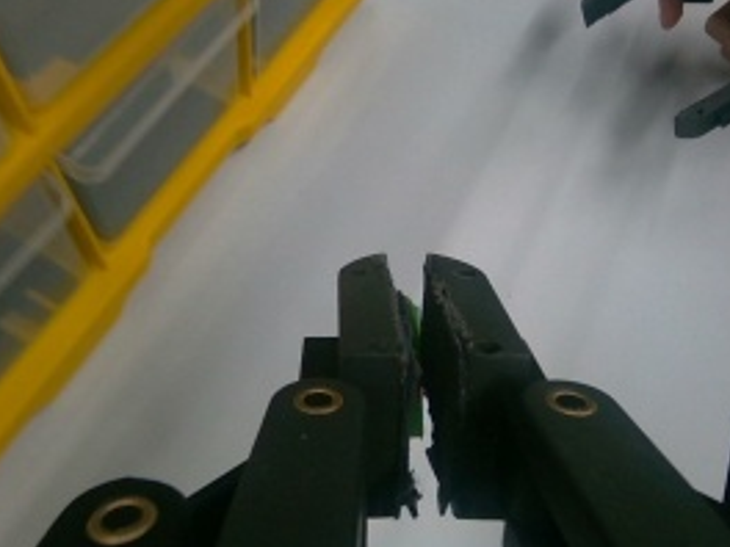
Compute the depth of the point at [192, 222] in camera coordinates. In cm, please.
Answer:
31.3 cm
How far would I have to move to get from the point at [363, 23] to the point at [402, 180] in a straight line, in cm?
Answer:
12.9 cm
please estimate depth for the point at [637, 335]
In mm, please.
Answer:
325 mm
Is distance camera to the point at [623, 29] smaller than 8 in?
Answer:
No
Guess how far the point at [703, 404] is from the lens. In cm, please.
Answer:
31.3 cm
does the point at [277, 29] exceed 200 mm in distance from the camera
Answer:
Yes
